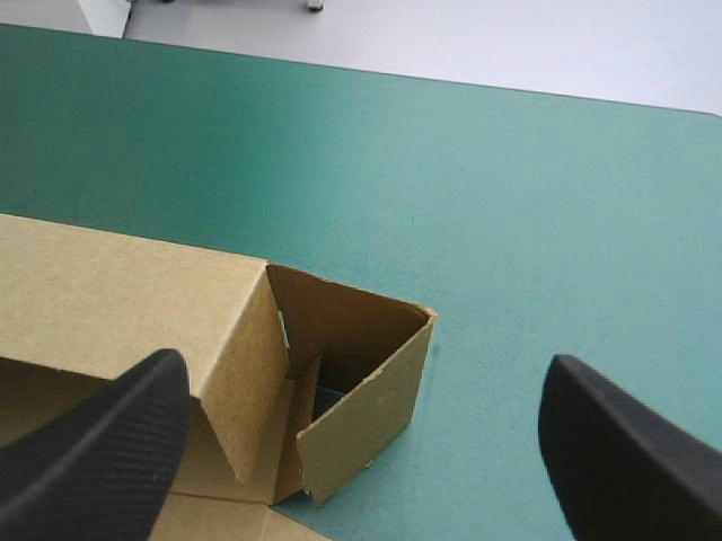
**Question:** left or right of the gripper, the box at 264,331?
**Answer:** left

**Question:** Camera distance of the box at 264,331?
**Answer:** 35.7 cm

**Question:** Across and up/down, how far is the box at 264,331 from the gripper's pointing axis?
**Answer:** left 6.3 cm, then down 10.6 cm

